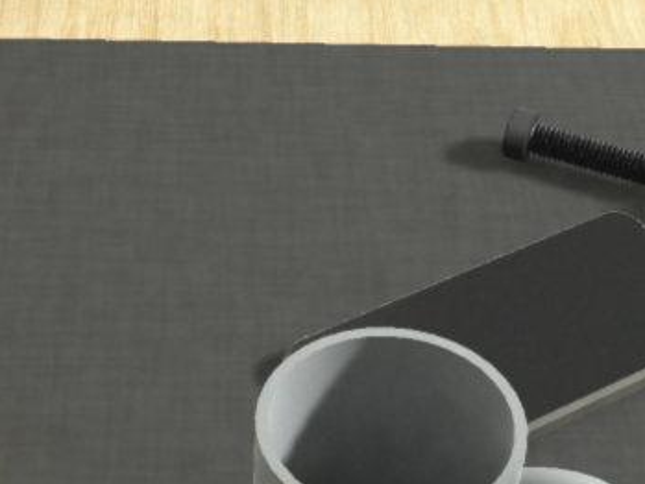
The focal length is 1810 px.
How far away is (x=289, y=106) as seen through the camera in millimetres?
673

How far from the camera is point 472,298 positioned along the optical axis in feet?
1.924

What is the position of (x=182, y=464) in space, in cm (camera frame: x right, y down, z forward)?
(-4.2, 6.6, 53.8)

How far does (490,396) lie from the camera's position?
459 millimetres

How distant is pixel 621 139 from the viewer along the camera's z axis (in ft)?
2.188

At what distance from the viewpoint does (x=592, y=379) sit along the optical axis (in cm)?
56.1

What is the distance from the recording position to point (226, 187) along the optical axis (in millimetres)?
636

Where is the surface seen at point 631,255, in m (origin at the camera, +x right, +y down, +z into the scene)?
(0.103, 0.005, 0.606)

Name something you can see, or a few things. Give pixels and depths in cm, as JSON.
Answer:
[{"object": "bolt", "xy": [575, 150], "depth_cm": 64.1}]

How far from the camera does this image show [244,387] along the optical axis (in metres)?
0.563

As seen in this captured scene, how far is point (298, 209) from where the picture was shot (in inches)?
24.74
